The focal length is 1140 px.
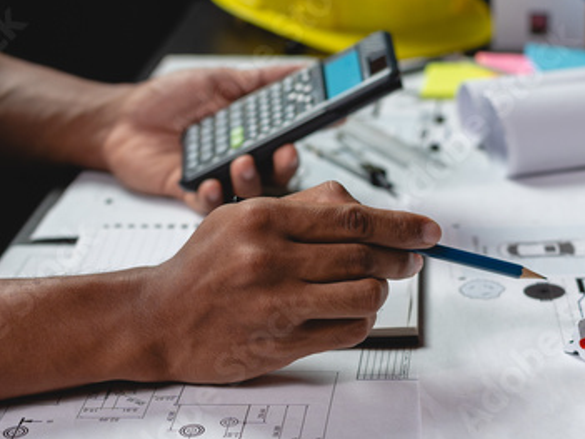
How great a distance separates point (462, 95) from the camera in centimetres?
113

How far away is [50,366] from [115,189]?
1.24ft

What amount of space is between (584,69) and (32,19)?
51.6 inches

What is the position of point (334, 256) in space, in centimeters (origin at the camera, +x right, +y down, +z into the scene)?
(3, 2, 72)

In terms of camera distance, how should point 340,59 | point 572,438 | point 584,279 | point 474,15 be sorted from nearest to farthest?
point 572,438 → point 584,279 → point 340,59 → point 474,15

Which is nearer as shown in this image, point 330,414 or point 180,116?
point 330,414

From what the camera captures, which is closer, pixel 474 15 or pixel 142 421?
pixel 142 421

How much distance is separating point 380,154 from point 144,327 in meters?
0.46

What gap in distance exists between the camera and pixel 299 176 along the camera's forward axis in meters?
1.09

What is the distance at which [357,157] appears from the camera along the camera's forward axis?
113 cm

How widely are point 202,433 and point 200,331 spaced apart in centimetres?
6

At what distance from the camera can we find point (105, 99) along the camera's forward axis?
3.76 feet

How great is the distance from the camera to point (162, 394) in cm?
74

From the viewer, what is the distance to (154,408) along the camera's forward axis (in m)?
0.73

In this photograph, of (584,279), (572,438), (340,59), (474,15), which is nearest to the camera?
(572,438)

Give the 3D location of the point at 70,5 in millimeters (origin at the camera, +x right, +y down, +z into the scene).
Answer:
(-418, -405, 2178)

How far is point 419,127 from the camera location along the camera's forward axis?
3.92ft

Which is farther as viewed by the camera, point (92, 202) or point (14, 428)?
point (92, 202)

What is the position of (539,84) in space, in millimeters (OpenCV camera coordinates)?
(240, -131, 1089)

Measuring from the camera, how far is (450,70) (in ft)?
4.35

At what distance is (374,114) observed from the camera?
123 centimetres

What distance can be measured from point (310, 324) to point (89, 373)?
0.14 m

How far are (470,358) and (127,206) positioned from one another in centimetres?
41
